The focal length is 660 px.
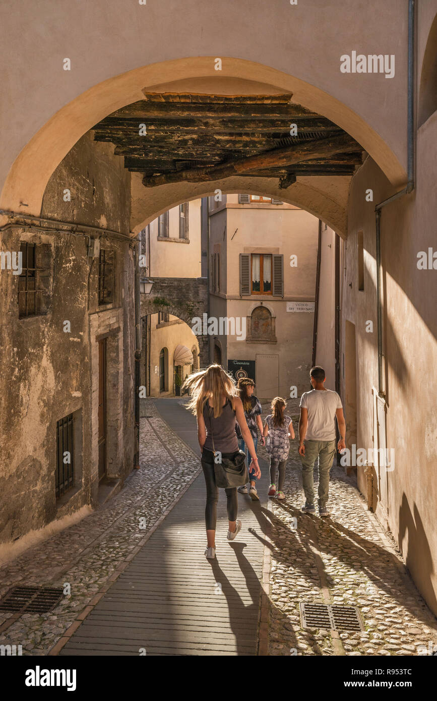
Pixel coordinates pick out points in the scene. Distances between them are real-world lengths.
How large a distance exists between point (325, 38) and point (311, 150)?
2.83 metres

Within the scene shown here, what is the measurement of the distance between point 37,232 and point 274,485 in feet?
14.5

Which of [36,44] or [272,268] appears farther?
[272,268]

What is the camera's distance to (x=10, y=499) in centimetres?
608

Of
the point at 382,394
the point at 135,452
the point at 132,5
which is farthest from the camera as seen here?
the point at 135,452

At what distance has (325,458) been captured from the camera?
736 cm

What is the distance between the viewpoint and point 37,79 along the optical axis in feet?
18.6

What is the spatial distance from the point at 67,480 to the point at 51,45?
484cm

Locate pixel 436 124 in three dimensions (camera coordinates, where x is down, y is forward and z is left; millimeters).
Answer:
(-1565, 4566, -1511)

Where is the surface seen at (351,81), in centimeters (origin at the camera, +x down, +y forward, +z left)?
(-226, 555, -111)

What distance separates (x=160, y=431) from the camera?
15.1 m

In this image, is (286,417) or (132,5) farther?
(286,417)

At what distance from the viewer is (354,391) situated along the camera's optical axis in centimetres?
1049

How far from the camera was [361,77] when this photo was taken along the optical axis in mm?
5543

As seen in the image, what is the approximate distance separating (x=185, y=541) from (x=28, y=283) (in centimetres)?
307

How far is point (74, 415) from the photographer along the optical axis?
26.7ft

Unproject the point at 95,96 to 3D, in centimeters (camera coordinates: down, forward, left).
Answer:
(-225, 584, 109)

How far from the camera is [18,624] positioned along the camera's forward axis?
4645 mm

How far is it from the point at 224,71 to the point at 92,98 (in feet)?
3.91

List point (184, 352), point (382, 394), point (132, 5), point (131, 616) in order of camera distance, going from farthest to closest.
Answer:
point (184, 352) → point (382, 394) → point (132, 5) → point (131, 616)

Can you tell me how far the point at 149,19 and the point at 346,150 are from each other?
3476 mm

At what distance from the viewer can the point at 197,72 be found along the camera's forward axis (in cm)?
596
